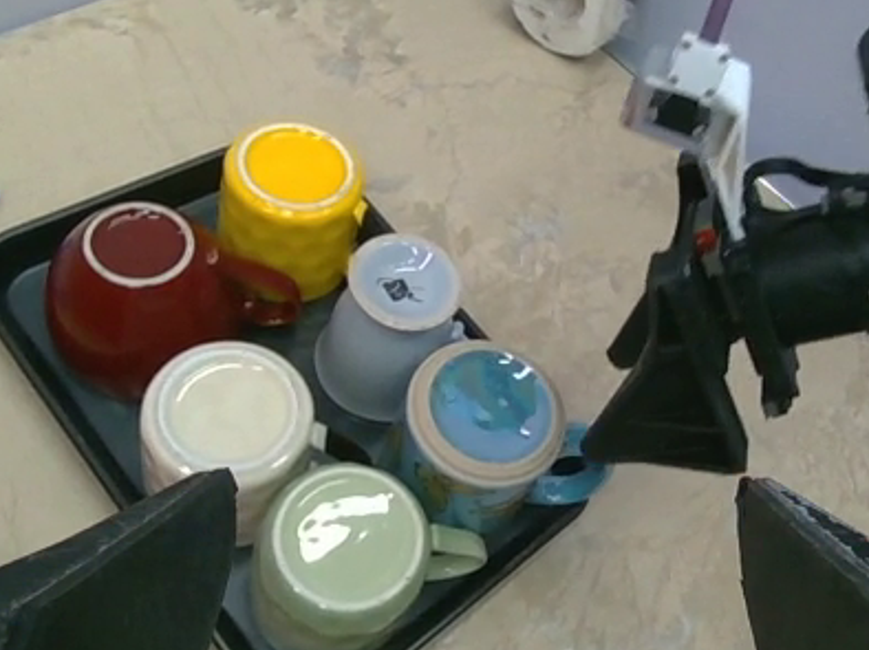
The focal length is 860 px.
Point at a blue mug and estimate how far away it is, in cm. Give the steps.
Position in the image: (488, 448)
Opposite edges: (426, 359), (526, 504)
Size in pixels = √((526 − 426)² + (504 − 359)²) = 176 px
Real size ≈ 9.1 cm
Distance = focal length × real size / size in pixels = 860 × 9.1 / 176 = 44.5 cm
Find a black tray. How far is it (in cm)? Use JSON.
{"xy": [9, 267], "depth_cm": 51.2}
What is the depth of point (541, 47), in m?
0.778
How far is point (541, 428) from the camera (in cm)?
43.8
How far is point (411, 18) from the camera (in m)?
0.746
